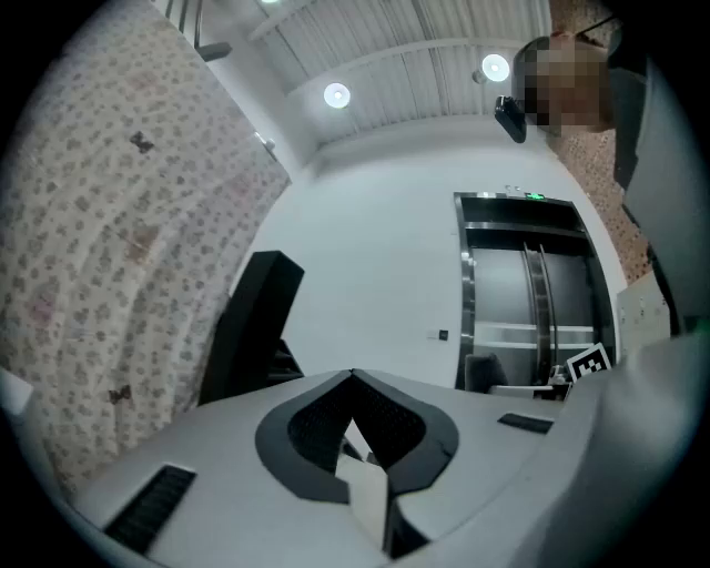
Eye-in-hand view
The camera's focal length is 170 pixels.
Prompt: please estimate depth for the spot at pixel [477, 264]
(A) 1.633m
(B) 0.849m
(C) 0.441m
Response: (A)

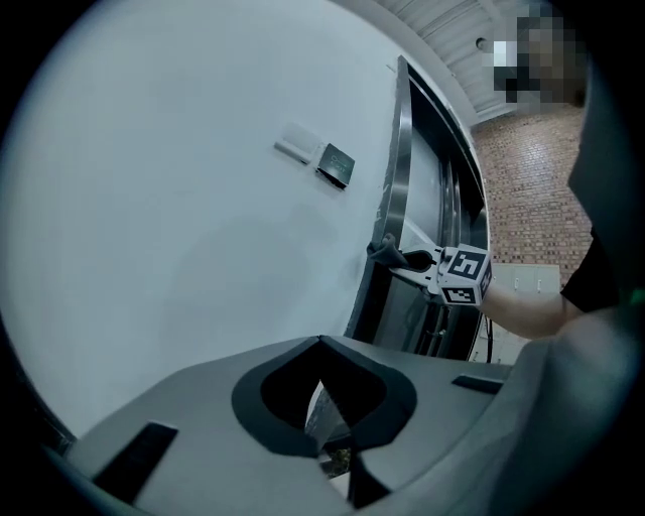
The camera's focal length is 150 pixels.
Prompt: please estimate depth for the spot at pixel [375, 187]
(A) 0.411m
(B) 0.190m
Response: (A)

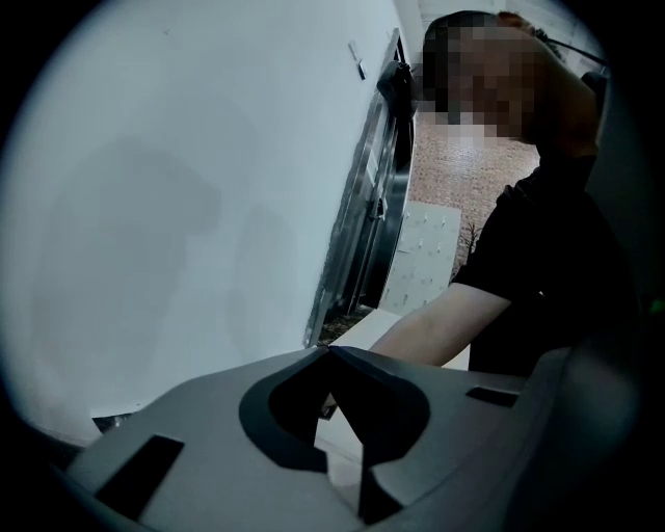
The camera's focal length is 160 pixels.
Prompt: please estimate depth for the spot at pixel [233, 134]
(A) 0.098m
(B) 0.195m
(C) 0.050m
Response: (B)

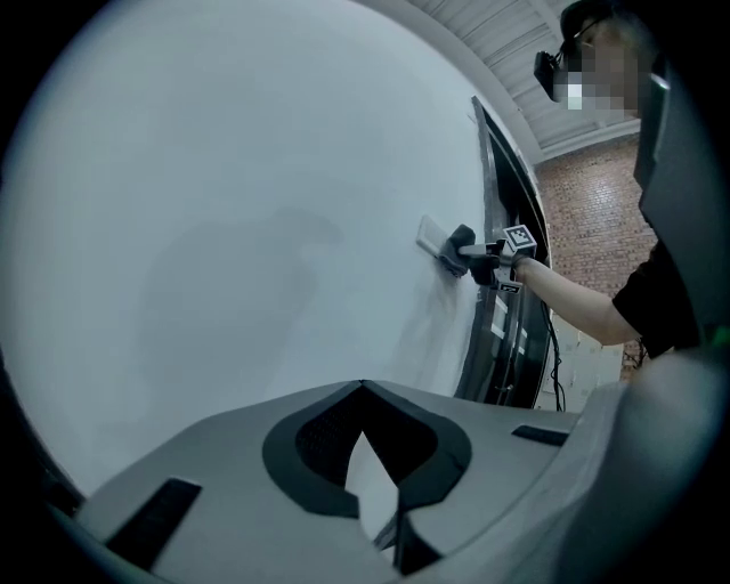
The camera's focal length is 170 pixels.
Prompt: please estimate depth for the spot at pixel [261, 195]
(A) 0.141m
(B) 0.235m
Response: (B)

